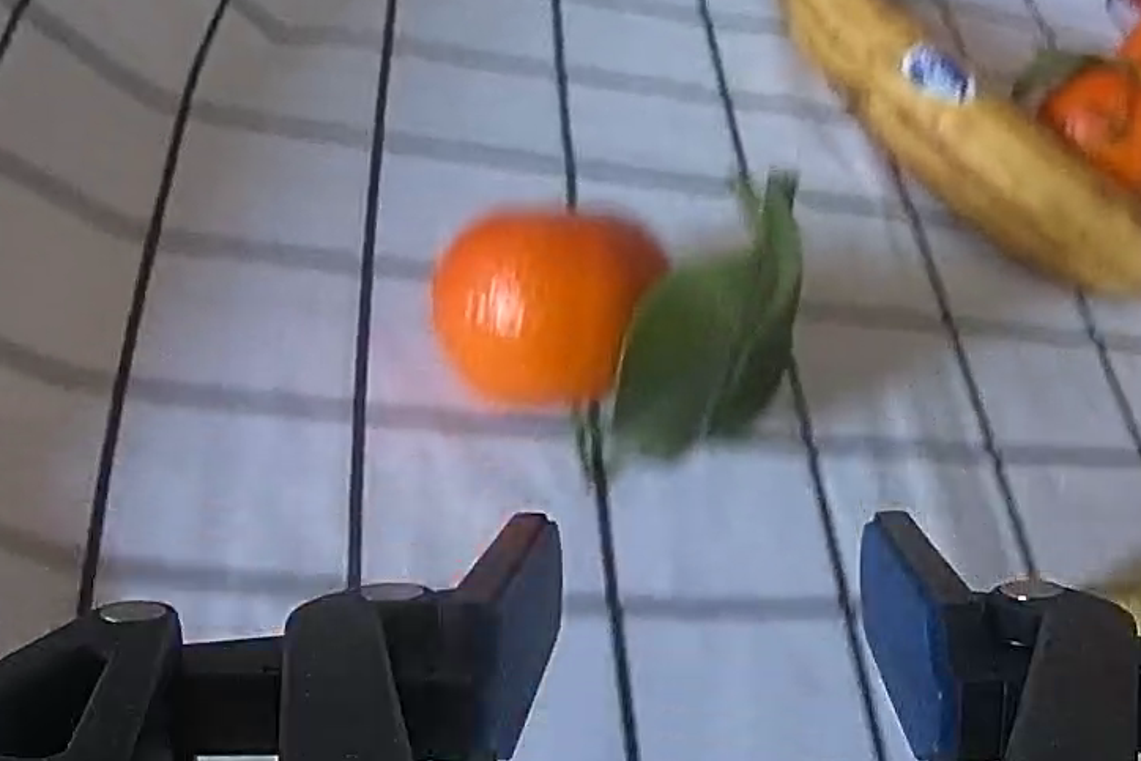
(1) Someone says the yellow-brown banana is nearer to the camera than the large round orange mandarin at (530, 290). Are they right?
A. yes
B. no
Solution: B.
(2) If you listed the objects in the order a Hebrew reader scans a line, which comes last, the large round orange mandarin at (530, 290) or the yellow-brown banana?
A. the large round orange mandarin
B. the yellow-brown banana
Solution: A.
(3) In a re-render with exponential distance fog, which would show weaker contrast, the large round orange mandarin at (530, 290) or the yellow-brown banana?
A. the large round orange mandarin
B. the yellow-brown banana
Solution: B.
(4) If the yellow-brown banana and the large round orange mandarin at (530, 290) were accidentally swapped, on which side of the yellow-brown banana would the large round orange mandarin at (530, 290) then be, right or left?
A. left
B. right
Solution: B.
